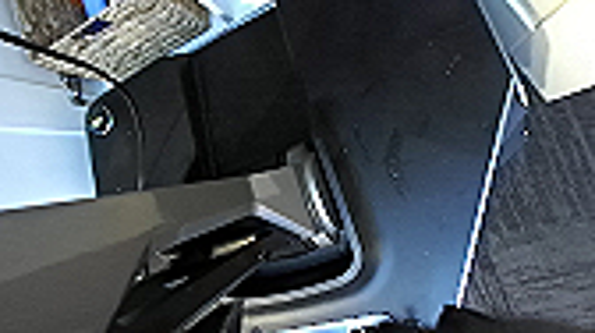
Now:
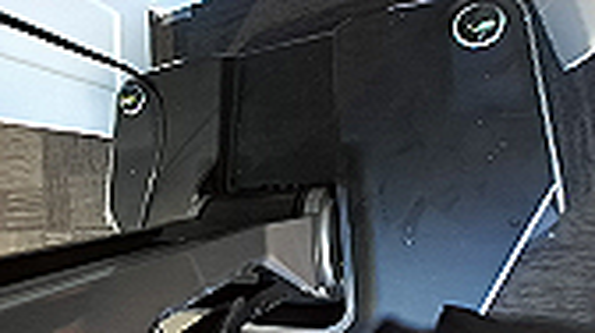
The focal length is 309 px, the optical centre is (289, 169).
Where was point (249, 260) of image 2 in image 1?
[237, 208]
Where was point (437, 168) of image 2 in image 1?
[402, 97]
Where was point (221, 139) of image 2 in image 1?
[195, 133]
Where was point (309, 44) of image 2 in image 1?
[257, 20]
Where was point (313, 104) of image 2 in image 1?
[274, 75]
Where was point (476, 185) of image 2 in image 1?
[442, 102]
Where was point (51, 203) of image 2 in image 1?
hidden
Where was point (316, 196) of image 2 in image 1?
[296, 152]
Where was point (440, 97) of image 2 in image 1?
[388, 30]
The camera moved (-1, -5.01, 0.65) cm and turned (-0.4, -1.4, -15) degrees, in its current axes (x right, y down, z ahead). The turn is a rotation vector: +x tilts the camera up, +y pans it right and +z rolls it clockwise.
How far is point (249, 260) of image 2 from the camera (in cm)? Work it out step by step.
In image 1: (237, 208)
Lens distortion: small
Corrected for the turn = (237, 208) rotated by (0.4, 1.4, 15) degrees = (237, 192)
Disparity in y = 192 − 260 = -68 px
Pixels from centre = 192 − 169 = 23 px
Depth = (focal length × move down − pixels from centre × move ahead) ÷ disparity = (309 × (-5.01) − 23 × 0.65) ÷ (-68) = (-1548.09 − 14.95) ÷ (-68) = -1563.04 ÷ (-68) = 23.0 cm
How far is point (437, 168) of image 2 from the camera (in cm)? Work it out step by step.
In image 1: (402, 97)
Lens distortion: small
Corrected for the turn = (402, 97) rotated by (0.4, 1.4, 15) degrees = (426, 127)
Disparity in y = 127 − 168 = -41 px
Pixels from centre = 127 − 169 = -42 px
Depth = (focal length × move down − pixels from centre × move ahead) ÷ disparity = (309 × (-5.01) − (-42) × 0.65) ÷ (-41) = (-1548.09 − (-27.3)) ÷ (-41) = -1520.79 ÷ (-41) = 37.1 cm
